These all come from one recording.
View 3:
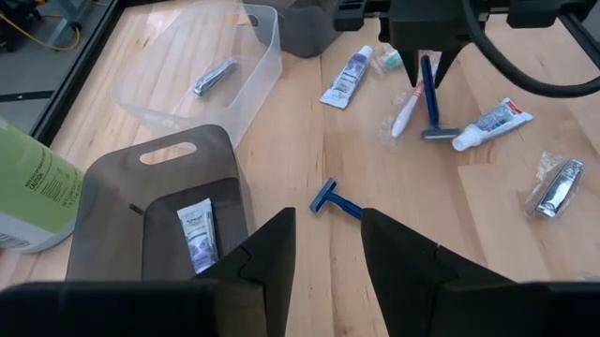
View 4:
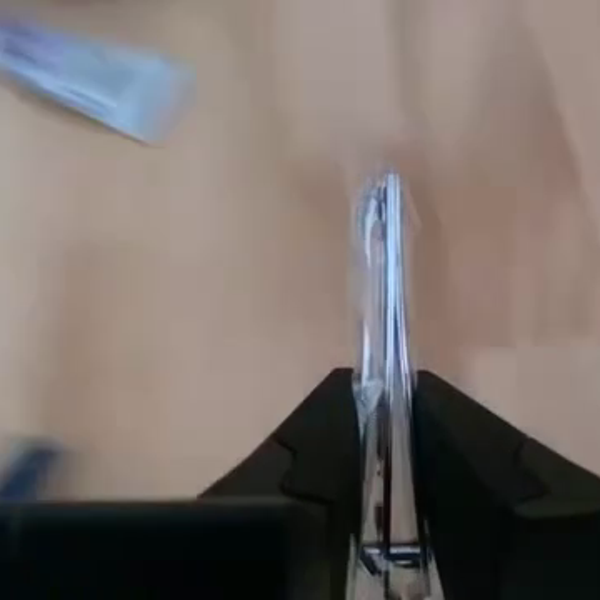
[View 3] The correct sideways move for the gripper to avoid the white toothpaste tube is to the left.
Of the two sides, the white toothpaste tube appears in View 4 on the left.
